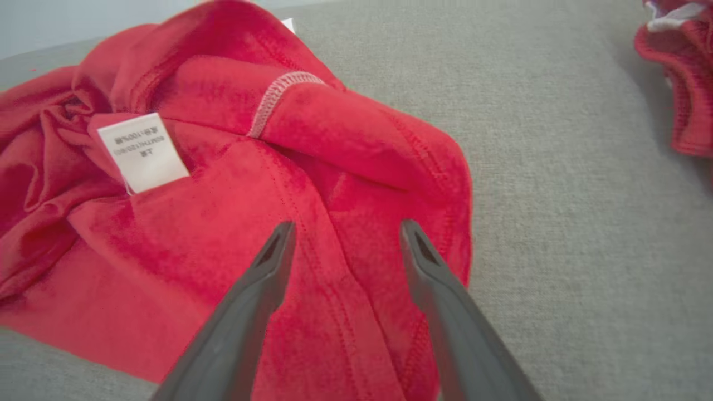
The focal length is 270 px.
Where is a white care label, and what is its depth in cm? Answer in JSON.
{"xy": [137, 140], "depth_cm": 12.1}
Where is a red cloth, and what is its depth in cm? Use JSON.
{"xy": [125, 263], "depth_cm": 12.4}
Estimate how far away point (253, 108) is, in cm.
12.8
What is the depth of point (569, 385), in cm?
10.7
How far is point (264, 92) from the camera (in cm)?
12.3
